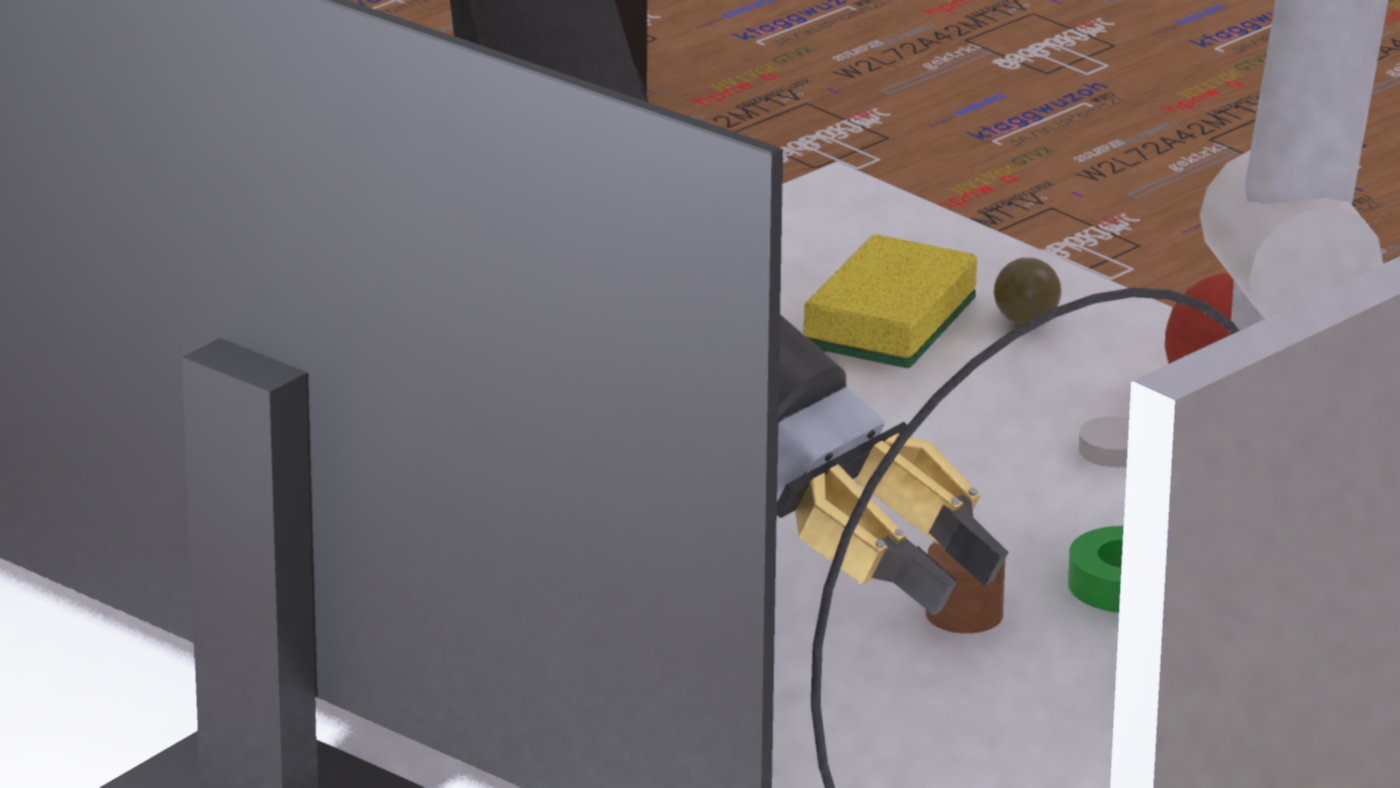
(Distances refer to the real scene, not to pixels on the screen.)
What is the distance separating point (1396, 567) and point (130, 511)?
2.587 ft

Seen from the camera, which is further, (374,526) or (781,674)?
(781,674)

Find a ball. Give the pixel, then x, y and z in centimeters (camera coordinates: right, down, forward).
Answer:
(1026, 289), at (19.0, -6.1, 310.3)

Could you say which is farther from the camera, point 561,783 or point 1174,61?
point 1174,61

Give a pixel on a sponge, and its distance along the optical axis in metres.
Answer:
(891,300), 3.090 metres

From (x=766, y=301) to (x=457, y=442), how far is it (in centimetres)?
21.6

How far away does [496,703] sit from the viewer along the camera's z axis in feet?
8.06

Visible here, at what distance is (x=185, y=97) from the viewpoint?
244.1cm

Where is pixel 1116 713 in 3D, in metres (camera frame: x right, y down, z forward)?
(0.151, 0.116, 1.934)

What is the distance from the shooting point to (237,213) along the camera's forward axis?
2.45 m

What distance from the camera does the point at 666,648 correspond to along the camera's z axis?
2.37 m

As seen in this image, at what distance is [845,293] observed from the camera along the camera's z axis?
10.164 ft

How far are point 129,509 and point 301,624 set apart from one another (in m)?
0.12

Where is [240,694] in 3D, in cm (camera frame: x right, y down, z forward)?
(-21.8, 14.3, 252.9)

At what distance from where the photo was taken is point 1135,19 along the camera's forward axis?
508.7cm

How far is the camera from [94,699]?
273.8 centimetres

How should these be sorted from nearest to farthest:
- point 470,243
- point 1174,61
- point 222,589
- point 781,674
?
point 470,243 → point 222,589 → point 781,674 → point 1174,61

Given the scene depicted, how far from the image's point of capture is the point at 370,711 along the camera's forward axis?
2515mm

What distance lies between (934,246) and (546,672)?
788mm
